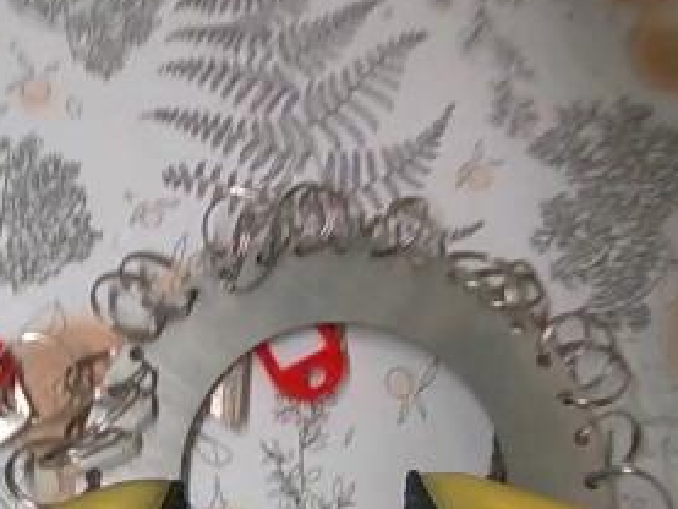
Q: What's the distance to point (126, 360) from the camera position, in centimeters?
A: 26.8 centimeters
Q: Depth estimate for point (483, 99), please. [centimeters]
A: 32.1 centimeters
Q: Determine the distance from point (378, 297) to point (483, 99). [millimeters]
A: 82 millimeters
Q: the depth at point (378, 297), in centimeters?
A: 28.6 centimeters
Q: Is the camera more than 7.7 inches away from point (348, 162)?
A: Yes
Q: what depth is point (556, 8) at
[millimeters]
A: 342 millimeters
